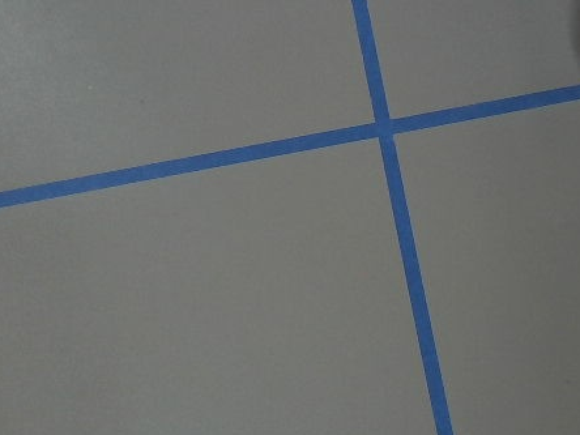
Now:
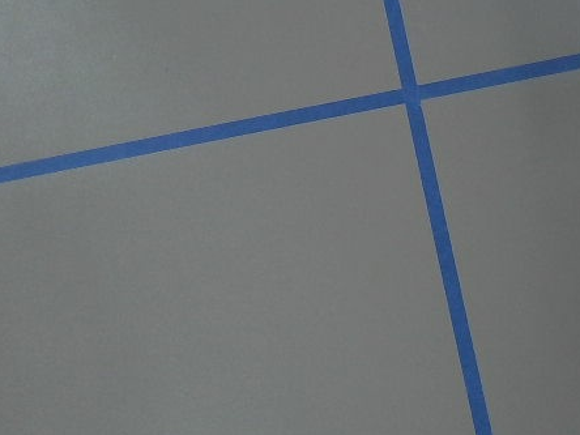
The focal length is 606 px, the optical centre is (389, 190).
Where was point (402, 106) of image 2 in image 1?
[375, 139]
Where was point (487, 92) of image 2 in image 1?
[459, 127]
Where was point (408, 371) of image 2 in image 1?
[377, 401]
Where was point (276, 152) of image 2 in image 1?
[250, 184]
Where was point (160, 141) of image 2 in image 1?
[135, 172]
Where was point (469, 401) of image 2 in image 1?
[437, 431]
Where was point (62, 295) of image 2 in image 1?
[36, 325]
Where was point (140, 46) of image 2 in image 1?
[116, 77]
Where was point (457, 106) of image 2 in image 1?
[429, 140]
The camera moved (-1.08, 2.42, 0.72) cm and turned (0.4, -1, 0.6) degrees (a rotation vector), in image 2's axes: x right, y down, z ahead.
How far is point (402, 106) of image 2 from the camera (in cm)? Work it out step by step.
Match in image 1: (375, 139)
Lens distortion: small
Corrected for the turn = (375, 139) rotated by (-0.4, 1, -0.6) degrees = (385, 143)
Shift in y = 143 - 106 = 37 px
Pixels from centre = 143 - 190 = -47 px
Depth = (focal length · move down - pixels from centre · move ahead) / shift = (606 · 2.42 - (-47) · 0.72) / 37 = (1466.52 - (-33.84)) / 37 = 1500.36 / 37 = 40.6 cm
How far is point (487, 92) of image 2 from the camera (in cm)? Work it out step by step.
Match in image 1: (459, 127)
Lens distortion: small
Corrected for the turn = (459, 127) rotated by (-0.4, 1, -0.6) degrees = (469, 130)
Shift in y = 130 - 92 = 38 px
Pixels from centre = 130 - 190 = -60 px
Depth = (focal length · move down - pixels from centre · move ahead) / shift = (606 · 2.42 - (-60) · 0.72) / 38 = (1466.52 - (-43.2)) / 38 = 1509.72 / 38 = 39.7 cm
